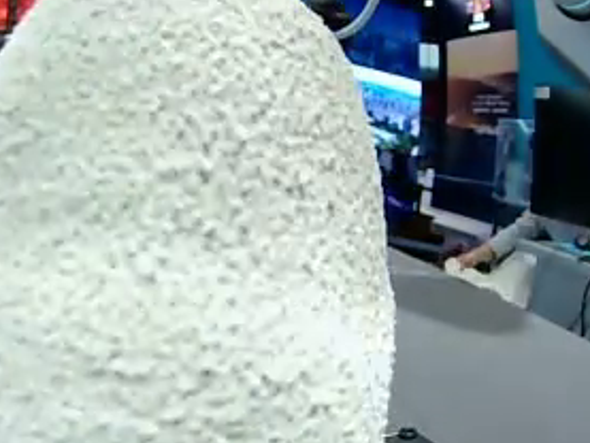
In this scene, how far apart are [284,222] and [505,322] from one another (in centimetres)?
37.3

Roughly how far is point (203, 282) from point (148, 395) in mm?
13

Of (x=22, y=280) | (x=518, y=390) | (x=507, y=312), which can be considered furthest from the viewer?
(x=507, y=312)

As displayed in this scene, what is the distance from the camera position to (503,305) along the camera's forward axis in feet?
1.354

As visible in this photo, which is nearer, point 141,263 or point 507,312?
point 141,263

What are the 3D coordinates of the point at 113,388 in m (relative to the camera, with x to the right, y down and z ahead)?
(-0.017, 0.017, 0.040)

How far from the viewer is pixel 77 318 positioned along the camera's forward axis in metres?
0.042

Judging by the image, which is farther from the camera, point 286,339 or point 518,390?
point 518,390

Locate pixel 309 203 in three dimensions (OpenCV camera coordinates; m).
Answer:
(0.002, -0.002, 0.057)

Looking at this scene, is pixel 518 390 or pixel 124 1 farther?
pixel 518 390

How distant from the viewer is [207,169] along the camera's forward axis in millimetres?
50

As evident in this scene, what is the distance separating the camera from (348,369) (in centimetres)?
5.4

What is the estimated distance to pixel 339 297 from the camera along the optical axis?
2.23 inches

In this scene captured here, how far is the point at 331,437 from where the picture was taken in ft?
0.163

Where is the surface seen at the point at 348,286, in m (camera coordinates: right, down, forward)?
(0.007, 0.008, 0.058)

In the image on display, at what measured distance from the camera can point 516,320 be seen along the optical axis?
1.213 feet

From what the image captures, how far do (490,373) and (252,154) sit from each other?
26.1 cm

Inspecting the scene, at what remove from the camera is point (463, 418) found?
20.0cm

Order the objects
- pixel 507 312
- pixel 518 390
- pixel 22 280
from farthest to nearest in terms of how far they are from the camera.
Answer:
pixel 507 312, pixel 518 390, pixel 22 280

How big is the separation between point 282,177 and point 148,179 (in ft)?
0.053

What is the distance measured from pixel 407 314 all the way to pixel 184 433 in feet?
1.075

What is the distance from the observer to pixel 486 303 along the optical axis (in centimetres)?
40.9

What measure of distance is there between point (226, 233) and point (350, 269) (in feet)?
0.058
